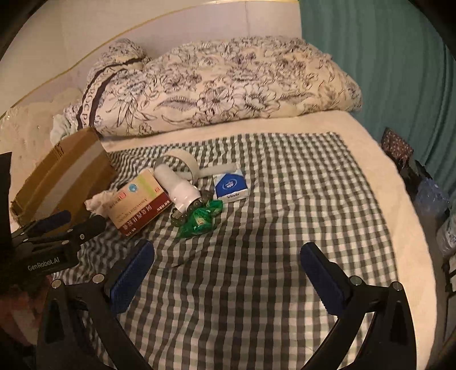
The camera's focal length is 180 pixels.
Q1. Do you think the green packet at pixel (200, 222) or the cloth at pixel (228, 297) is closer to the camera?
A1. cloth

Q2. how wide the green packet at pixel (200, 222) is? Answer in mm. Leave out the unit.
A2. 36

